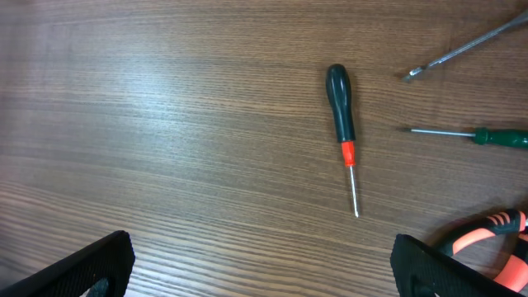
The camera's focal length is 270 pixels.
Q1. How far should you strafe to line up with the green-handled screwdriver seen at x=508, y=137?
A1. right 21.0 cm

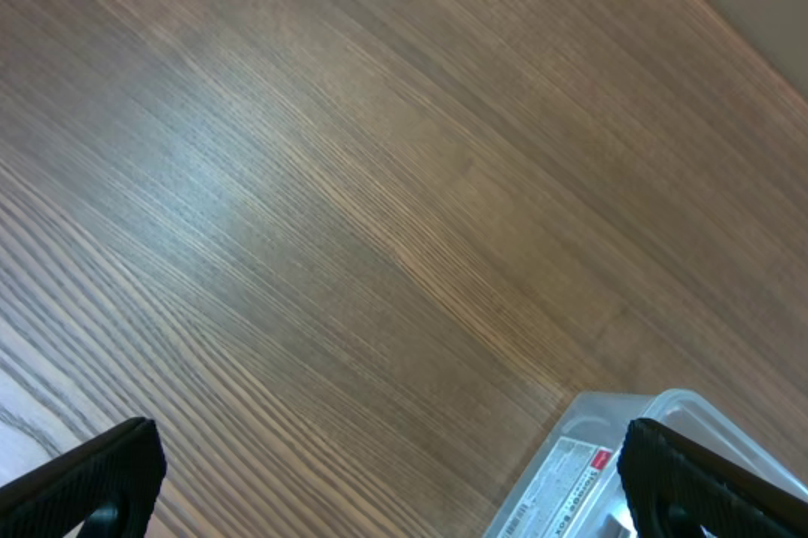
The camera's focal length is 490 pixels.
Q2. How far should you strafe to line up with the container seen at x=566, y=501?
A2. right 9.6 cm

